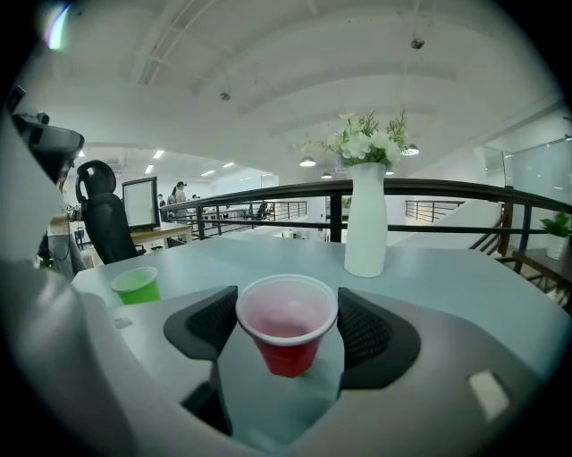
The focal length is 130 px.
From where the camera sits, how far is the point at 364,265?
279 mm

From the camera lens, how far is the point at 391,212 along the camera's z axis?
5.454 metres

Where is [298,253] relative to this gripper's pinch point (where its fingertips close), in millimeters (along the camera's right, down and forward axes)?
(44, 47, 354)

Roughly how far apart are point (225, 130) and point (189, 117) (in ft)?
3.342

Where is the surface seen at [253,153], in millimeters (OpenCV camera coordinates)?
(-1137, -2365, 4060)

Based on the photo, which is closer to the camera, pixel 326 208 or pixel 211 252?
pixel 211 252

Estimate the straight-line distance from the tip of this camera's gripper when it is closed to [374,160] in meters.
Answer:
0.291

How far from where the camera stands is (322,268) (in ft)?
1.117

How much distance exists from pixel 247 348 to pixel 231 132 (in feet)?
14.102

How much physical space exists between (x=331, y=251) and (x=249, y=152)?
445.5cm

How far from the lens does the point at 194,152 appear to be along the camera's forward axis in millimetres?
2547

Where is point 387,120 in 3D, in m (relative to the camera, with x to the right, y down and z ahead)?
(2.902, -3.054, 2.828)

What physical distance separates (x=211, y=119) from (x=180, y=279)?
380.7cm

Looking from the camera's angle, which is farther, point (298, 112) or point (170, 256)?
point (298, 112)

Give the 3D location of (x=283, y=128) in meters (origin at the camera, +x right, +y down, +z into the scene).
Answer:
(-0.142, -3.159, 3.849)

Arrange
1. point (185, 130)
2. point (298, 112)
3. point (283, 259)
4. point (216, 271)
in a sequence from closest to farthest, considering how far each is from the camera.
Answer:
point (216, 271) < point (283, 259) < point (185, 130) < point (298, 112)

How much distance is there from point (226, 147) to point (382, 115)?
14.612ft

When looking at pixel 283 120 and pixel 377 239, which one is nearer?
pixel 377 239

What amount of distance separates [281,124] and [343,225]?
4.337 meters

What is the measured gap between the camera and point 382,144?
0.204 meters

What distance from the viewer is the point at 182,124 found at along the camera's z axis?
80.15 inches

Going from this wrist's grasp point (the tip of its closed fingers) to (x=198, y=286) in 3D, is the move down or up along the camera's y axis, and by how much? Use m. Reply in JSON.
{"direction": "down", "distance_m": 0.090}

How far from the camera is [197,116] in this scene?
2189mm

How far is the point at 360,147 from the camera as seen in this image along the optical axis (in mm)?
222

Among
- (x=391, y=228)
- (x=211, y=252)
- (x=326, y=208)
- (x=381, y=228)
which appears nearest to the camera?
(x=381, y=228)

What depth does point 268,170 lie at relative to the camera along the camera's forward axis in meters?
4.930

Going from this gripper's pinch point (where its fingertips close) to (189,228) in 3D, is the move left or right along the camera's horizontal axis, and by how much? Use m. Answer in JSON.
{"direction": "left", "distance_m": 0.952}
